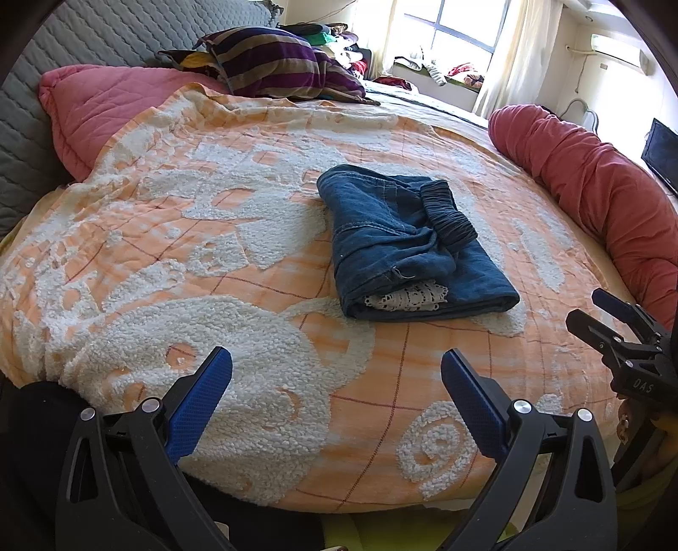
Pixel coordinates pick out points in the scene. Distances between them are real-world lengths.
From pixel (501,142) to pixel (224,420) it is 107.4 cm.
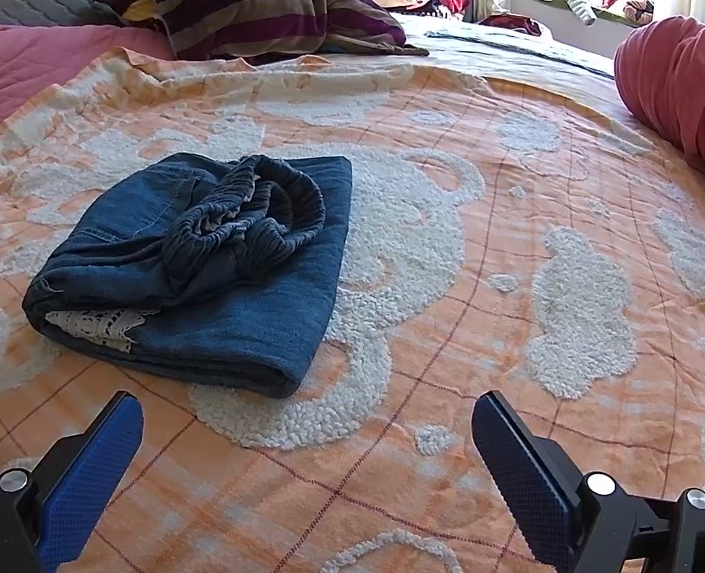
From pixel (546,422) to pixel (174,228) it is 22.9 cm.
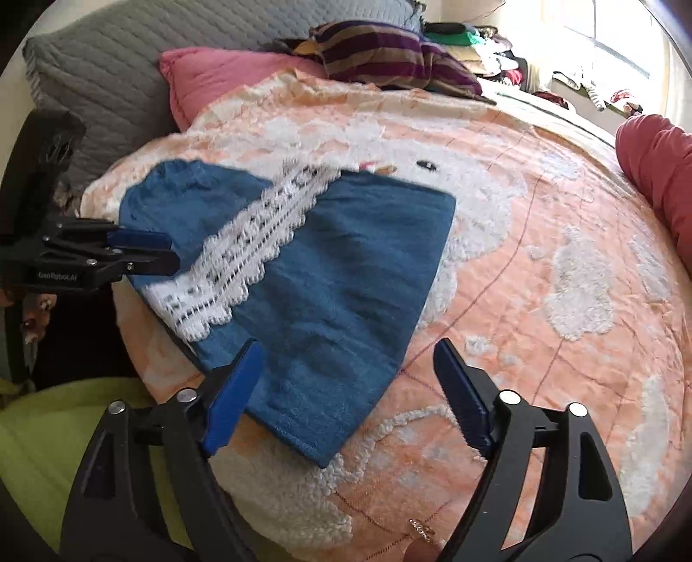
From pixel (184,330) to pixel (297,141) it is 38.2 cm.
